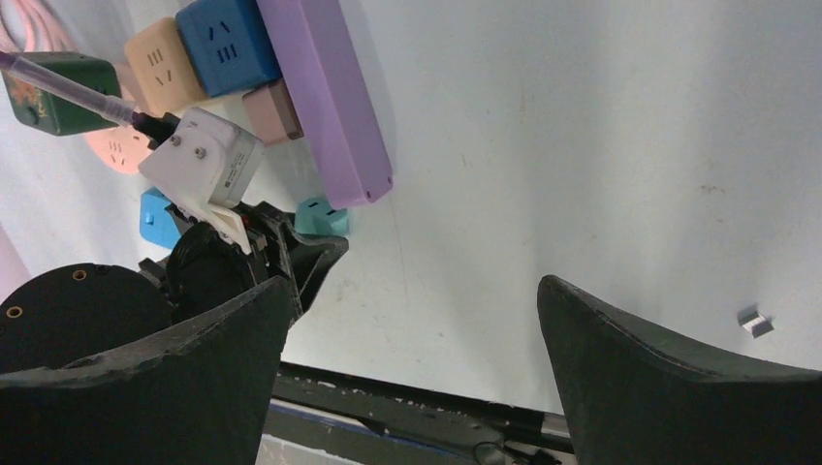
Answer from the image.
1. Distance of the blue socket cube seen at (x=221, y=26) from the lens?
Estimated at 26.5 cm.
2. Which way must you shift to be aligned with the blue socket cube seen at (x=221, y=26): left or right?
The blue socket cube seen at (x=221, y=26)? left.
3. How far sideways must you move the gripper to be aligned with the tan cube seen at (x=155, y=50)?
About 17.9 cm left.
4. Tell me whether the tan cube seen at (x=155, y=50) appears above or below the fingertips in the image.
The tan cube seen at (x=155, y=50) appears above the fingertips in the image.
